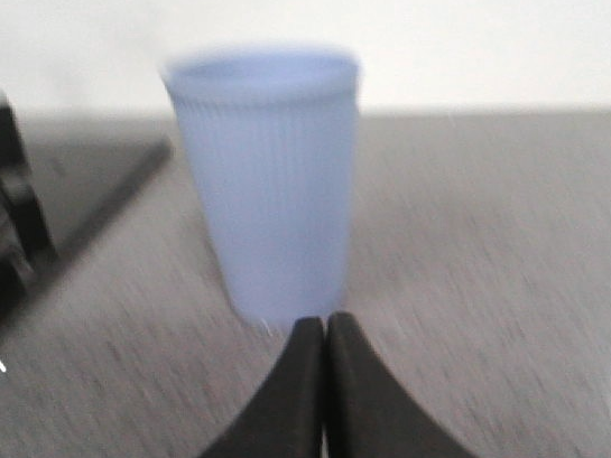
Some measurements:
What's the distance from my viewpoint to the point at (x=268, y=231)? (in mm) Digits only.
227
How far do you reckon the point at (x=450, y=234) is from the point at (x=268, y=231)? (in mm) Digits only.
142
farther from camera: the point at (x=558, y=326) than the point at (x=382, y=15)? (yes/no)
no
